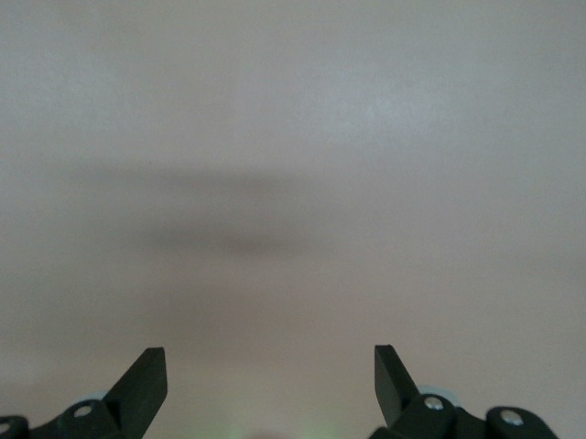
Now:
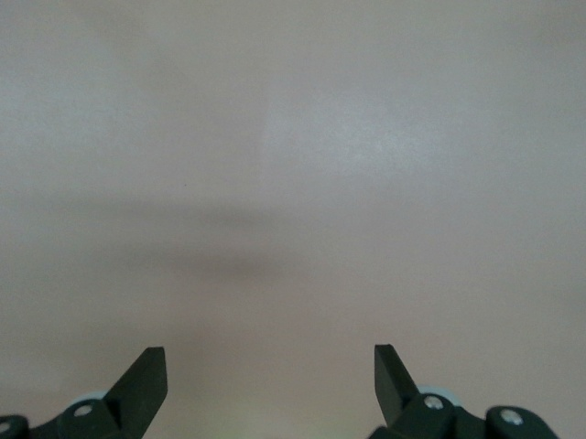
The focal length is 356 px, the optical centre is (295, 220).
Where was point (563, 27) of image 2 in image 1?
out of view
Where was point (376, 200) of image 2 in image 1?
[368, 175]
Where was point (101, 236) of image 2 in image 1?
[67, 223]
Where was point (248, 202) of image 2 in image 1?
[223, 181]
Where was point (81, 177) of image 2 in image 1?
[39, 159]
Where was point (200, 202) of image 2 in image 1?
[170, 183]
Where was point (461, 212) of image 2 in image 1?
[466, 186]
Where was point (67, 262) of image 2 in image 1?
[34, 251]
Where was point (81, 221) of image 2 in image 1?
[45, 207]
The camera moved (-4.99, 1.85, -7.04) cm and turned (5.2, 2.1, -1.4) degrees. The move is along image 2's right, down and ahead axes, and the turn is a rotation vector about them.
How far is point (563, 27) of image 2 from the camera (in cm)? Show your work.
In image 1: out of view, so can't triangulate
Depth by eye: about 57.2 cm
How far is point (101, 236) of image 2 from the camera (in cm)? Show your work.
In image 1: (67, 223)
Lens distortion: small
Without the rotation = (67, 223) rotated by (-5.2, -2.1, 1.4) degrees = (47, 250)
Disparity in x = 47 - 101 = -54 px
Pixels from centre = 47 - 295 = -248 px
Depth = (focal length * move right - pixels from centre * move ahead) / disparity = (356 * (-4.99) - (-248) * (-7.04)) / (-54) = (-1776.44 - 1745.92) / (-54) = -3522.36 / (-54) = 65.2 cm
